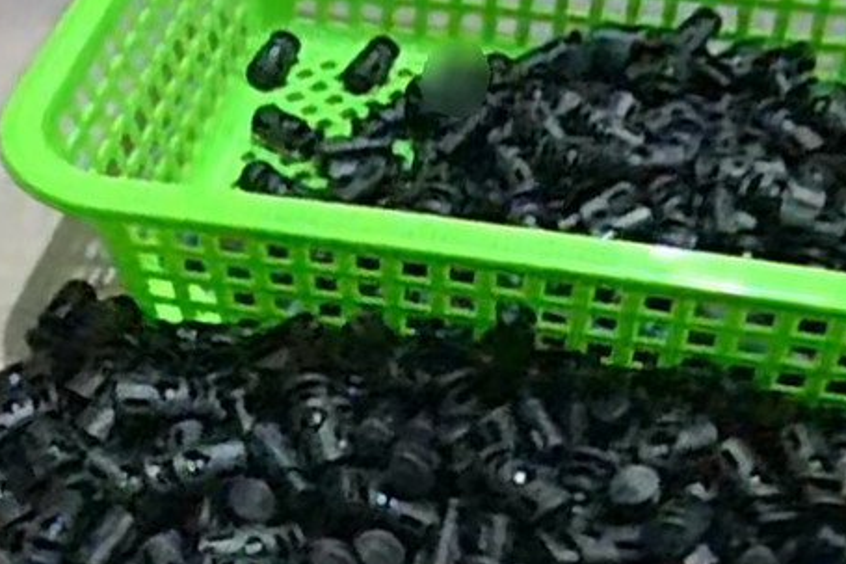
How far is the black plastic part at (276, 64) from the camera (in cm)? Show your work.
Endpoints: (291, 32), (257, 90)
Actual size ≈ 2.6 cm
Size in the image = √((291 - 257)² + (90 - 32)²) = 67 px
Focal length ≈ 1370 px
Depth = focal length · actual size / size in the image = 1370 · 2.6 / 67 = 53.2 cm
